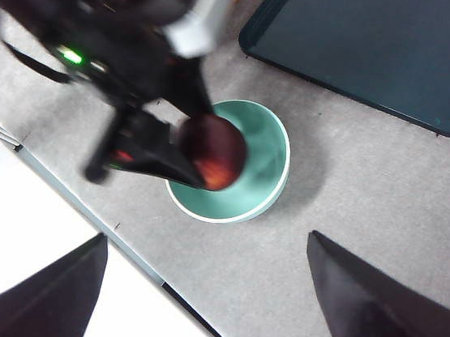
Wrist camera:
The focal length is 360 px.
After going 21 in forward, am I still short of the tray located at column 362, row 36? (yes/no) no
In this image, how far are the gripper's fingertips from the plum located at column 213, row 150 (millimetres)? 148 mm, roughly.
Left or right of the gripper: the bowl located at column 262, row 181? My answer: right.
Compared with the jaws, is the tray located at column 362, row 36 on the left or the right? Pretty sure it's right.
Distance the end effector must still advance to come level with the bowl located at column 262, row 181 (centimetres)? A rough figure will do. 21 cm more.
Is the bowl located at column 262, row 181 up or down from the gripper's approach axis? Move down.
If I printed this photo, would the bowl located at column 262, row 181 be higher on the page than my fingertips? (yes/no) Yes.
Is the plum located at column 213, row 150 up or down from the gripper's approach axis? You'd move down.
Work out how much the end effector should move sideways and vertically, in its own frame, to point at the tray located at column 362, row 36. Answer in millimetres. Go 161 mm right and 50 mm up.
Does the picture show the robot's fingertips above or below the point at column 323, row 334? The robot's fingertips appear above the point at column 323, row 334 in the picture.
